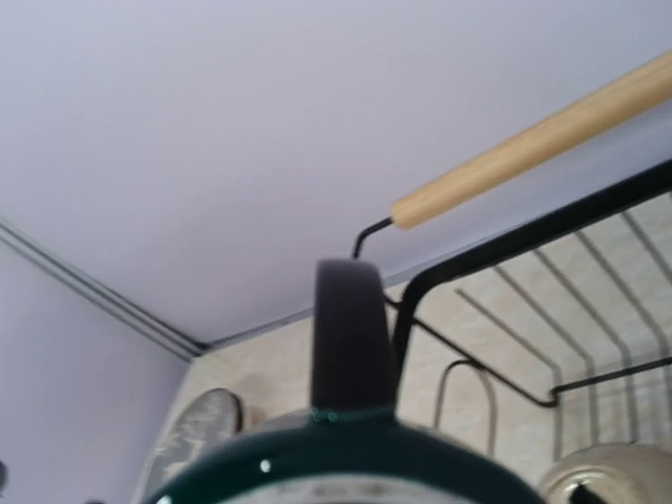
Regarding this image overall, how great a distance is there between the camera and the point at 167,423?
2.945 feet

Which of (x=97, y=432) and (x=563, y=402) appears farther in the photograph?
(x=97, y=432)

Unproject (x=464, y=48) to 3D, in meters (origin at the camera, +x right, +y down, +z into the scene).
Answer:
(0.109, -0.166, 0.413)

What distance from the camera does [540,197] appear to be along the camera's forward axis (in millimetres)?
504

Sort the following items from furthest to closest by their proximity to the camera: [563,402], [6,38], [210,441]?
1. [210,441]
2. [6,38]
3. [563,402]

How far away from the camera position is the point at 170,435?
73.2cm

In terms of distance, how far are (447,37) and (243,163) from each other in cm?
27.6

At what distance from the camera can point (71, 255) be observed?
89.0 centimetres

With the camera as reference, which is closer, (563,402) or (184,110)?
(563,402)

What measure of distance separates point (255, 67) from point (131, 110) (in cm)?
17.9

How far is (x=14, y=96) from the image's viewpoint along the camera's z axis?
609 mm

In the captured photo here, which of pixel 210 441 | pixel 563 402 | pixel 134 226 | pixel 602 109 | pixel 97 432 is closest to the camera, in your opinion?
pixel 602 109

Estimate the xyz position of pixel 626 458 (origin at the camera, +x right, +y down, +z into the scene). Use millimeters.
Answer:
(143, 100, 231)

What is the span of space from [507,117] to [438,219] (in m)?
0.15

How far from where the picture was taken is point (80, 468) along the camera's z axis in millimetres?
825

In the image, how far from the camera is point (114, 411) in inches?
35.44

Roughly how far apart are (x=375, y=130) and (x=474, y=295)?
0.609 feet

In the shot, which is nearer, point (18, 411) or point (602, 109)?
point (602, 109)

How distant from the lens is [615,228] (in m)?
0.42

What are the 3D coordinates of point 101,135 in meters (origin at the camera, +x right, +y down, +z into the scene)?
(-0.283, -0.144, 0.623)

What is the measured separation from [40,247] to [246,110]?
57.8 centimetres

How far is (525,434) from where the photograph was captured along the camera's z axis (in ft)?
1.22

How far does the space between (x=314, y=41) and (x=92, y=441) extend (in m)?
0.77
